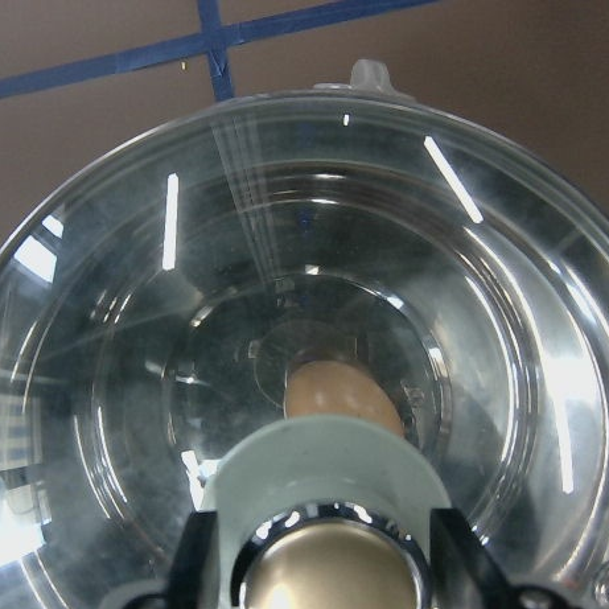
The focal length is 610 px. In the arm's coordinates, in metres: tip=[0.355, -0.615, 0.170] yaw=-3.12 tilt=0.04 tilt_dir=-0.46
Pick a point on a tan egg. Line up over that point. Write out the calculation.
Tan egg: pixel (321, 386)
Spot straight below the gripper: (322, 542)
Offset right in the picture ≈ 0.003 m
Offset up in the picture ≈ 0.020 m
Picture right, in the arm's axes = (cos(yaw), sin(yaw)) = (cos(-3.12), sin(-3.12)) = (-1.000, -0.022)
Picture up, in the arm's axes = (-sin(yaw), cos(yaw)) = (0.022, -1.000)
Move = offset right * picture right + offset up * picture up = 0.003 * (-1.000, -0.022) + 0.020 * (0.022, -1.000) = (-0.003, -0.020) m
Goal = tip + move = (0.355, -0.615) + (-0.003, -0.020) = (0.352, -0.635) m
Distance to move = sqrt((-0.003)^2 + (-0.020)^2) = 0.02022 m
Lined up before the move (within 0.02 m)? 0.02022 >= 0.02, so no
